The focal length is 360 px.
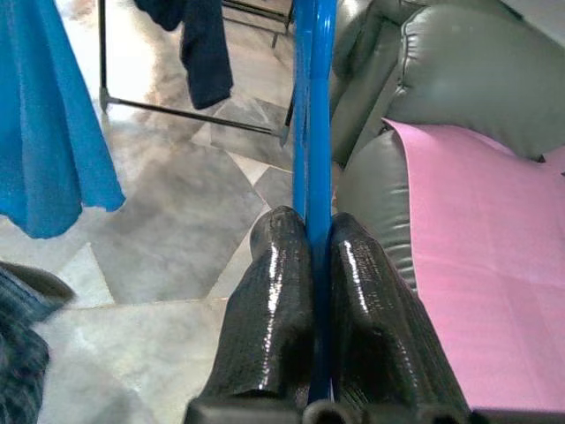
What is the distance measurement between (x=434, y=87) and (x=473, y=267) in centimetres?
30.9

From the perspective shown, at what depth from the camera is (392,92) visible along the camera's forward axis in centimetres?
67.3

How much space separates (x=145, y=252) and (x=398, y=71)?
0.672 m

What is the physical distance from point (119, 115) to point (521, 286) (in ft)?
3.452

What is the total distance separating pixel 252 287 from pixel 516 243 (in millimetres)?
596

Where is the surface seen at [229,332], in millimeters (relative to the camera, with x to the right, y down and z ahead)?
(-9, 20, 60)

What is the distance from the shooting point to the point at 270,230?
7.9cm

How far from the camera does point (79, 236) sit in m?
0.832

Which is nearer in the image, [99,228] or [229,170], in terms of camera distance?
[99,228]

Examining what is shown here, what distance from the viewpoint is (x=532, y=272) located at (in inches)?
20.66

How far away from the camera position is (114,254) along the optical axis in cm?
82.9

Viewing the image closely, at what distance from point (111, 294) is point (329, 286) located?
0.816 metres

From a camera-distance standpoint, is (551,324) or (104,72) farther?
(104,72)

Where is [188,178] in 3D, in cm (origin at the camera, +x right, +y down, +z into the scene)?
(-26.5, -8.5, 100.1)

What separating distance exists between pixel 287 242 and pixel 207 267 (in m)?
0.829

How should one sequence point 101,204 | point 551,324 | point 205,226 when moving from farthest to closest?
point 205,226 > point 101,204 > point 551,324

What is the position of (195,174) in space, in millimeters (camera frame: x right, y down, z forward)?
(-250, -99, 1017)

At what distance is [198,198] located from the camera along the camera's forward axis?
0.974 meters

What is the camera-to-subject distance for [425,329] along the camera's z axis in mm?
61

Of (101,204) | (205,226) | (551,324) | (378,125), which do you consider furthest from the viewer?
(205,226)

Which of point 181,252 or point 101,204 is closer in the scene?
point 101,204

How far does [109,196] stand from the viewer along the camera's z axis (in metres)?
0.595

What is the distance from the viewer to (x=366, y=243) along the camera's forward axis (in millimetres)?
74
